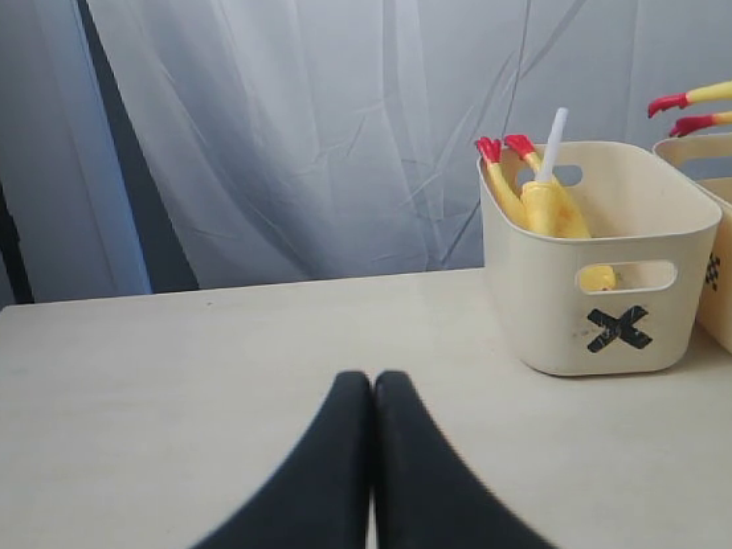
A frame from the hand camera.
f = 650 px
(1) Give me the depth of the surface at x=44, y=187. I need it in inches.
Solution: 42.3 in
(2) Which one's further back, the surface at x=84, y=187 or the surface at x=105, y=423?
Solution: the surface at x=84, y=187
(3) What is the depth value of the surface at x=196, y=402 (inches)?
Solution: 23.6 in
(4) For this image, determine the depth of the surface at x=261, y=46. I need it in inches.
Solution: 32.0 in
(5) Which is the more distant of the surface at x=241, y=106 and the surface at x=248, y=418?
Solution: the surface at x=241, y=106
